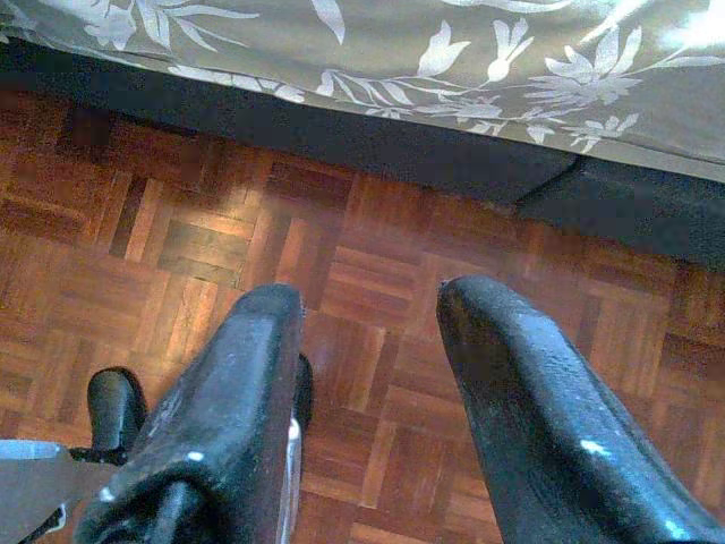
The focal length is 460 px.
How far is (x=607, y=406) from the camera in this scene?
0.194 ft

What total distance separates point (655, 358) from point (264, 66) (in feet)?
2.35

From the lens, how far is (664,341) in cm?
71.7

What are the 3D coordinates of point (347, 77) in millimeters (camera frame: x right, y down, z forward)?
(-10, -166, 386)

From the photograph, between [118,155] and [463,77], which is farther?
[118,155]

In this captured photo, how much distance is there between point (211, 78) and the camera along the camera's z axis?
17.30 inches

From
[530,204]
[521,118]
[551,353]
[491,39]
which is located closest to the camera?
[551,353]

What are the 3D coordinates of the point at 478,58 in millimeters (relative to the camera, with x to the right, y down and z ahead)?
(87, -154, 326)

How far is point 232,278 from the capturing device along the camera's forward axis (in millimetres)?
702

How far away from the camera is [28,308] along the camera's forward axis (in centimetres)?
70.0

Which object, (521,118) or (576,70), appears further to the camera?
(521,118)

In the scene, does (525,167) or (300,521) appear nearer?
(525,167)

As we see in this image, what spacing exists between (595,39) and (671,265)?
569mm

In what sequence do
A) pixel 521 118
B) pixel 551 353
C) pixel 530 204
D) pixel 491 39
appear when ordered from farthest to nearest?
1. pixel 530 204
2. pixel 521 118
3. pixel 491 39
4. pixel 551 353

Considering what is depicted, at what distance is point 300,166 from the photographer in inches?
27.67

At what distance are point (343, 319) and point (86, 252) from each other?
1.345 feet

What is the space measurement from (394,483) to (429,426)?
102 mm

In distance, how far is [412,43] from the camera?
32.9 cm

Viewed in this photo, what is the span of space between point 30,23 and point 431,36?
0.38 m

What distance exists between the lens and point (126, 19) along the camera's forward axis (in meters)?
0.38

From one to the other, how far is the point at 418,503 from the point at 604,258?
478mm

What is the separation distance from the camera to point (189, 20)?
363 millimetres

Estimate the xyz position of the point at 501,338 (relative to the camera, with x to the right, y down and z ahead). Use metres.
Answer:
(0.022, 0.010, 0.071)
